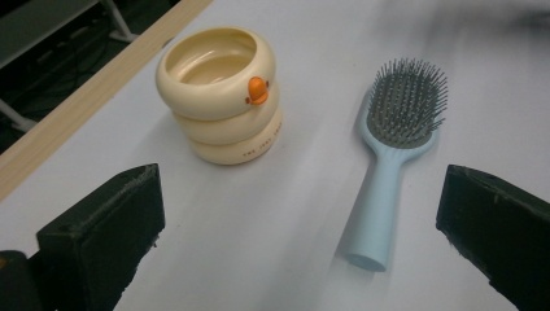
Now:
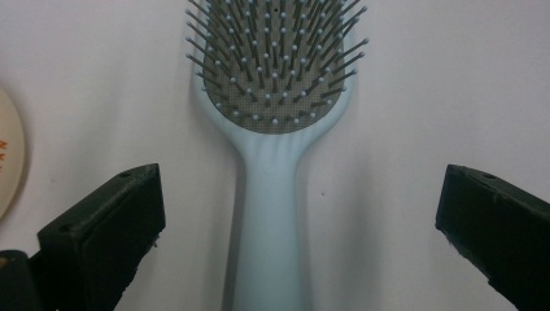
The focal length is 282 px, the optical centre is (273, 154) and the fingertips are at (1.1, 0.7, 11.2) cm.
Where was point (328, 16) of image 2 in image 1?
[430, 102]
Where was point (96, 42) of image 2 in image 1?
[314, 99]
